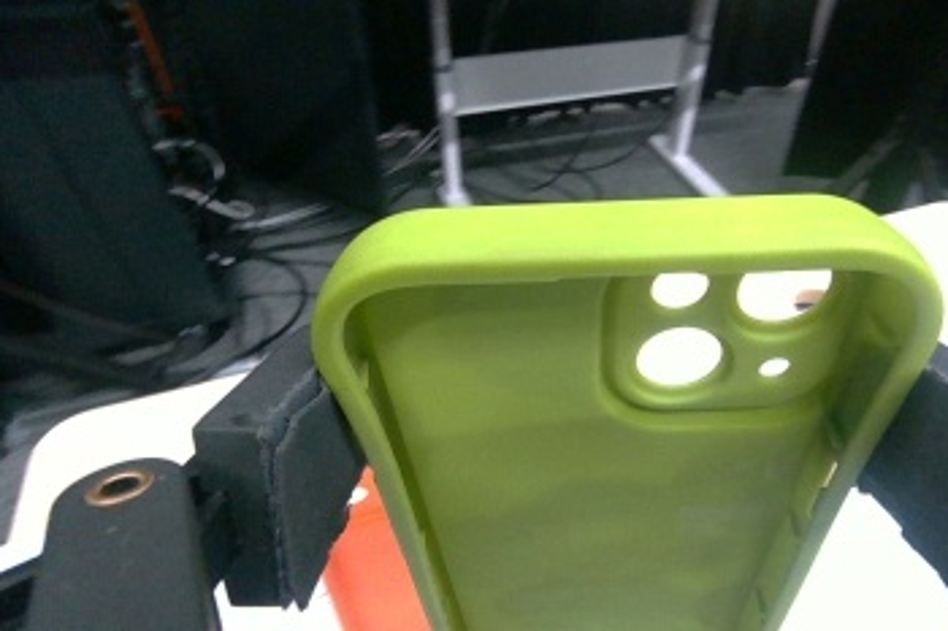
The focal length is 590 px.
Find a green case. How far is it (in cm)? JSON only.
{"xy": [613, 491], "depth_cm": 9.4}
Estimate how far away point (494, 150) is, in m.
1.972
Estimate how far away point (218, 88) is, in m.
1.430
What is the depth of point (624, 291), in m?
0.073
